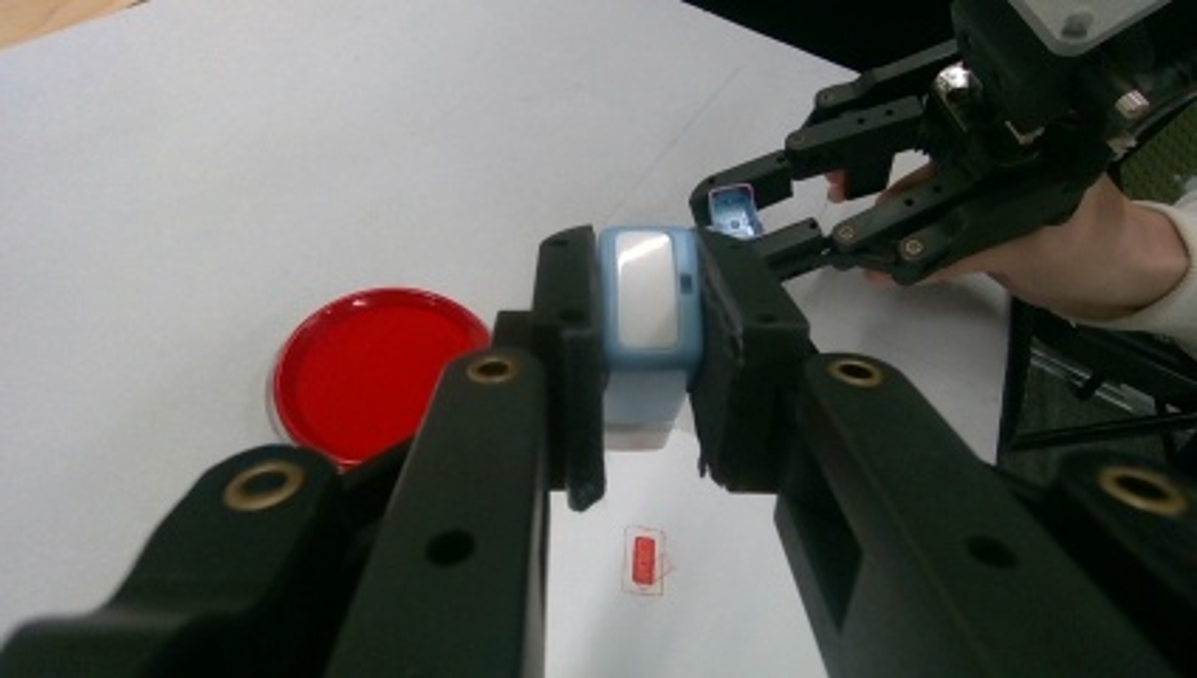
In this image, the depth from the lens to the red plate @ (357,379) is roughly 21.2 cm.
